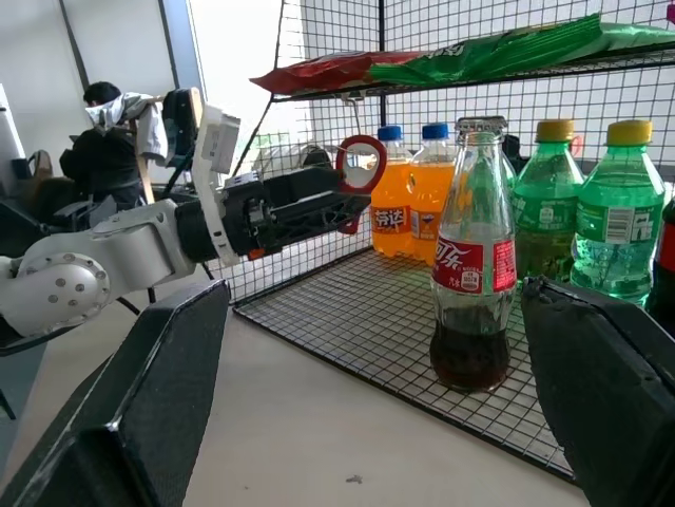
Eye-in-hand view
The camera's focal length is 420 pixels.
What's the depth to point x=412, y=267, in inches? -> 19.5in.
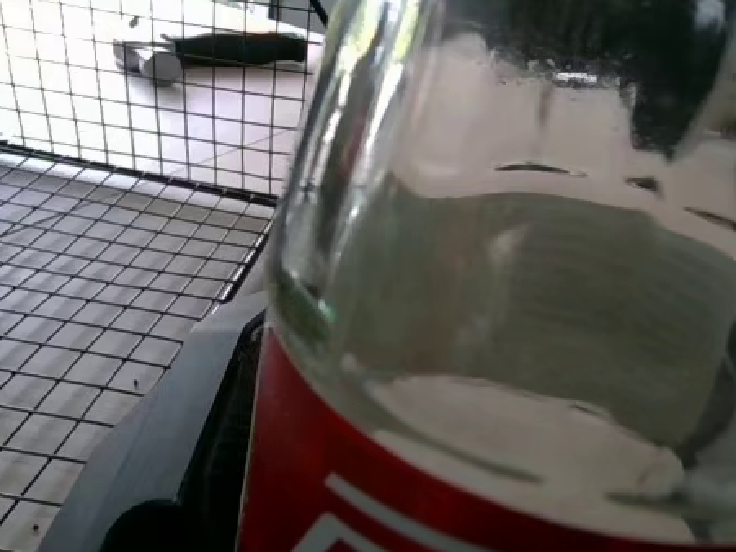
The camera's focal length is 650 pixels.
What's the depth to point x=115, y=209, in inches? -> 10.9in.
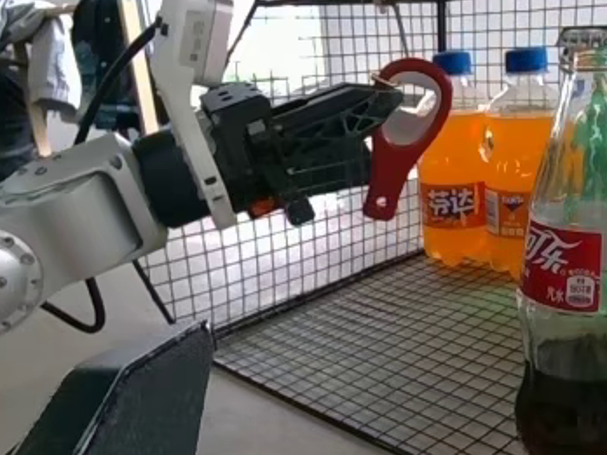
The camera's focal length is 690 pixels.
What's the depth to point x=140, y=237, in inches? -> 13.8in.
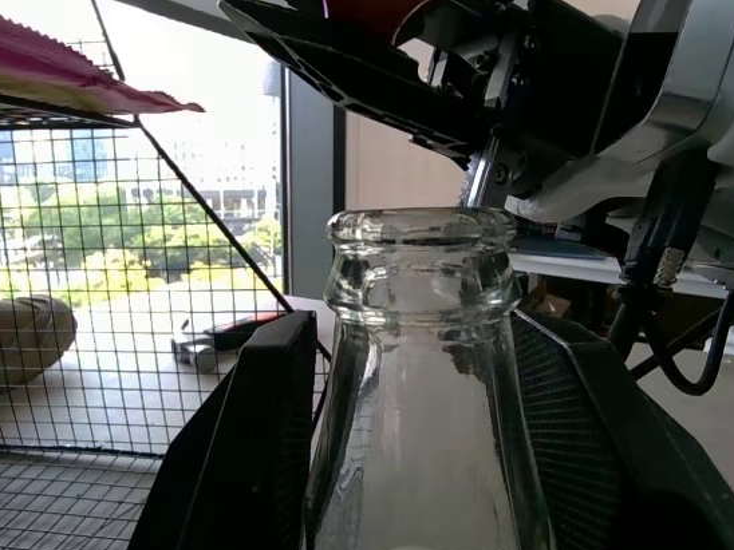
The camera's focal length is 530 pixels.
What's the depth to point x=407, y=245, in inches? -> 3.2in.
